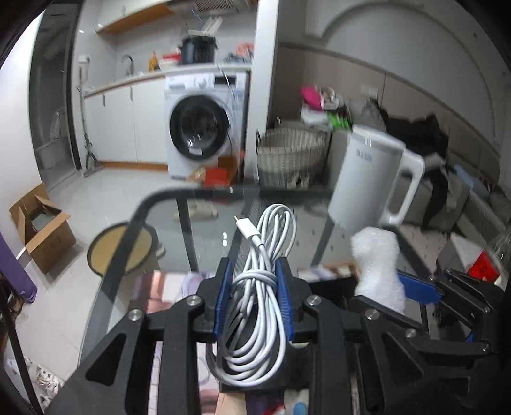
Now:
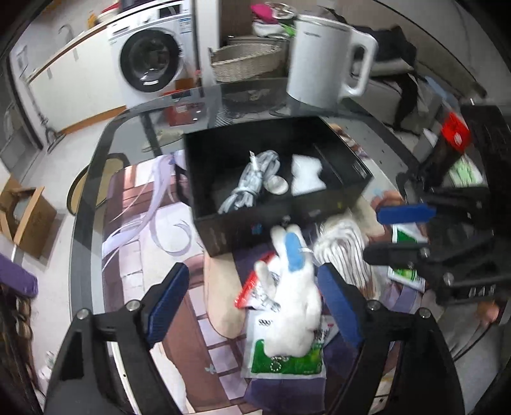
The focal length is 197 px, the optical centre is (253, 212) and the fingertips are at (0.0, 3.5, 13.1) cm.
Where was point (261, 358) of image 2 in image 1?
out of view
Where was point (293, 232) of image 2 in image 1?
[302, 402]
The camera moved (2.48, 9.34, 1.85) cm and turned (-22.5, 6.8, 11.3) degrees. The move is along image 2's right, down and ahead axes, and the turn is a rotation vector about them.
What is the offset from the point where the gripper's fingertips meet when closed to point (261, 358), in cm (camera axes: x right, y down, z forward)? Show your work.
Match in image 1: out of view, so can't triangulate
Depth by eye ≈ 13.8 cm
Right of the camera ≈ 0.7 cm
Down from the camera ≈ 12.8 cm
Offset = (right, down, depth) - fingertips = (0.7, 12.8, 13.8) - (0.0, 3.5, 13.1) = (0.7, 9.3, 0.7) cm
Is that point where the fingertips would close? no
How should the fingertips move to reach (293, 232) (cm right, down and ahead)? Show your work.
Match in image 1: (302, 402)
Lens distortion: too large to triangulate
Depth by eye ≈ 16.5 cm
Right of the camera = (x - centre x) * depth / focal length = (293 - 253) * 16.5 / 197 = 3.4 cm
Down from the camera = (y - centre y) * depth / focal length = (232 - 212) * 16.5 / 197 = 1.7 cm
Offset = (right, down, depth) - fingertips = (3.4, 1.7, 16.5) - (0.0, 3.5, 13.1) = (3.4, -1.8, 3.4) cm
Is that point where the fingertips would close? no
